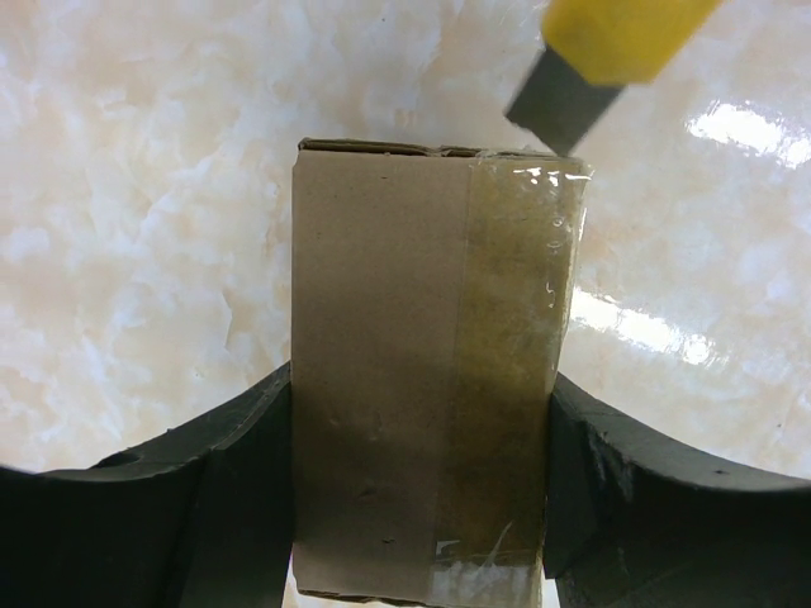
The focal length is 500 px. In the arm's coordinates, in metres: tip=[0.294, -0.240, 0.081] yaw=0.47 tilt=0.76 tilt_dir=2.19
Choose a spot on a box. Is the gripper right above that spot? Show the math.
Box: pixel (435, 253)
Where the gripper would land: (415, 368)
Error right in the image ≈ 0.011 m
Error up in the image ≈ 0.035 m
Image right, in the arm's axes = (cos(yaw), sin(yaw)) = (cos(0.47), sin(0.47)) = (0.892, 0.453)
Image up, in the arm's axes = (-sin(yaw), cos(yaw)) = (-0.453, 0.892)
Move = error right × image right + error up × image up = 0.011 × (0.892, 0.453) + 0.035 × (-0.453, 0.892) = (-0.006, 0.036) m
New position = tip + move = (0.294, -0.240) + (-0.006, 0.036) = (0.288, -0.204) m
Distance to move = √((-0.006)² + 0.036²) = 0.036 m
Lined up (within 0.02 m)? 0.036 ≥ 0.02, so no
